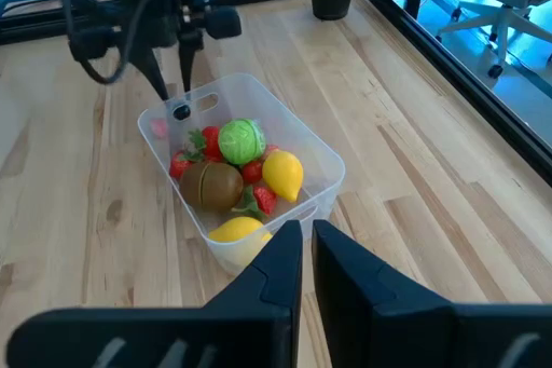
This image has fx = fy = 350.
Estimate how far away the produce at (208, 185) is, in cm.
36.7
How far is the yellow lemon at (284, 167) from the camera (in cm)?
33.4
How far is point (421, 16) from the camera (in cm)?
230.7
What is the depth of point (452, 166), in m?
0.413
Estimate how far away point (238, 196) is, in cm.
36.0
